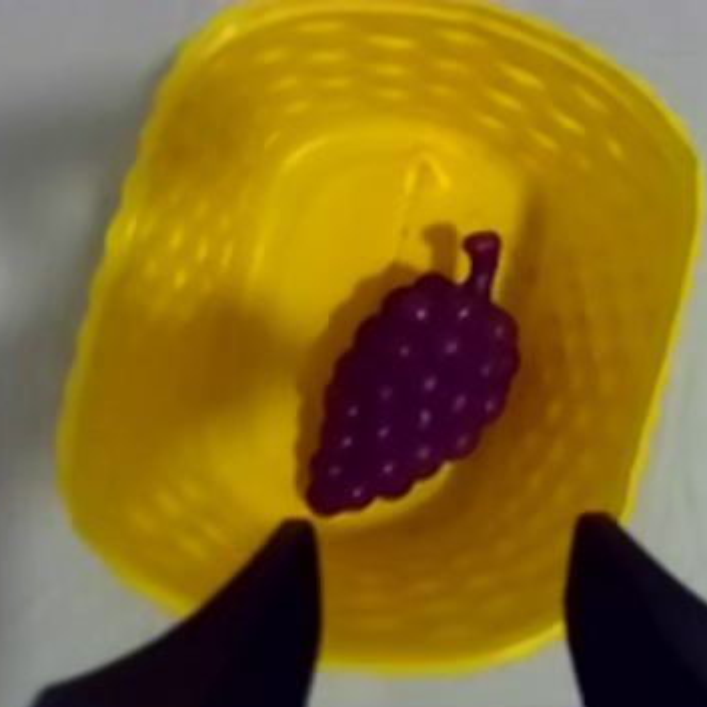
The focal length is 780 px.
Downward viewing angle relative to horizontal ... 87 degrees
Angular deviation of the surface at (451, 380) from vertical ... 81 degrees
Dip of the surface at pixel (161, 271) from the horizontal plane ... 82 degrees
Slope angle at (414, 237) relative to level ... 1 degree
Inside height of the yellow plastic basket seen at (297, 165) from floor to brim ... 11 centimetres
